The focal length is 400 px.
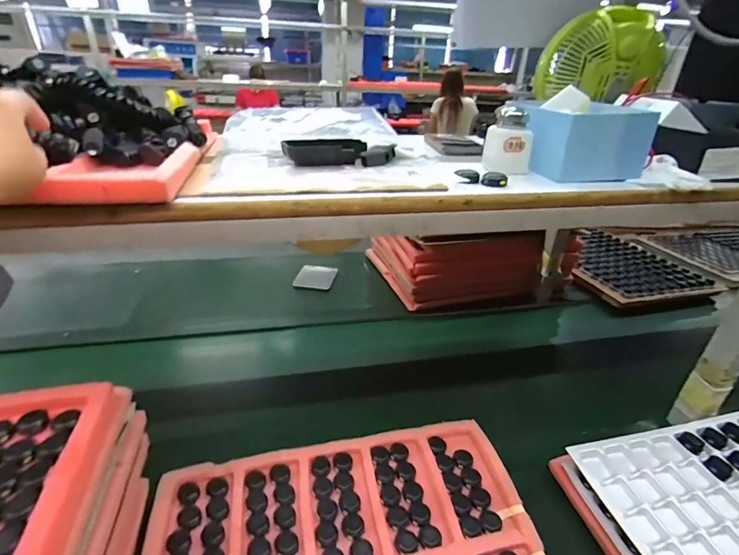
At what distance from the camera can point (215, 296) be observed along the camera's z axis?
1.25m

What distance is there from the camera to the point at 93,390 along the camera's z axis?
0.49 m

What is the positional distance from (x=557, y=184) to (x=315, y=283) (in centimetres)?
74.3

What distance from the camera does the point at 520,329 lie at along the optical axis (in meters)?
1.08

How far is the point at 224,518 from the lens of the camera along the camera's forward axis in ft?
1.78

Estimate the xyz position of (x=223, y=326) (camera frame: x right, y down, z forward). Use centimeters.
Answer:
(-41.3, 13.8, 112.4)

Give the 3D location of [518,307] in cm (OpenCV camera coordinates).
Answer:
(40.7, 8.2, 108.8)

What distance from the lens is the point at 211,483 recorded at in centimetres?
58.1

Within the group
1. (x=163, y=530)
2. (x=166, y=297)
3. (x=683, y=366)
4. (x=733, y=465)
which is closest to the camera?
(x=163, y=530)

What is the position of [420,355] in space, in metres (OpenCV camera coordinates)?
(0.131, 0.202, 1.038)

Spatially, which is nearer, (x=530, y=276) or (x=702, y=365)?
(x=702, y=365)

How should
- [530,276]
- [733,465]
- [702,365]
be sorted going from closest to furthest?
[733,465] → [702,365] → [530,276]

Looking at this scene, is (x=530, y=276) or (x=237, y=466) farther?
(x=530, y=276)

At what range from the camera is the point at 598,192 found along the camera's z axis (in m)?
0.46

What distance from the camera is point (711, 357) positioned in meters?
0.65

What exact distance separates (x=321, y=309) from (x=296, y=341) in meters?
0.17

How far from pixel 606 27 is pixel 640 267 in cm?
76.6

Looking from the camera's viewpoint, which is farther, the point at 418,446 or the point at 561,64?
the point at 561,64

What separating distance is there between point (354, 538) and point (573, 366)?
2.153 feet

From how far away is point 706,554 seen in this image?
483 millimetres

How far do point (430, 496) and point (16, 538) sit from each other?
46.7cm

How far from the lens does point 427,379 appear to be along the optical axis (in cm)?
91.1

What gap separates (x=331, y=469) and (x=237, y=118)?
600mm
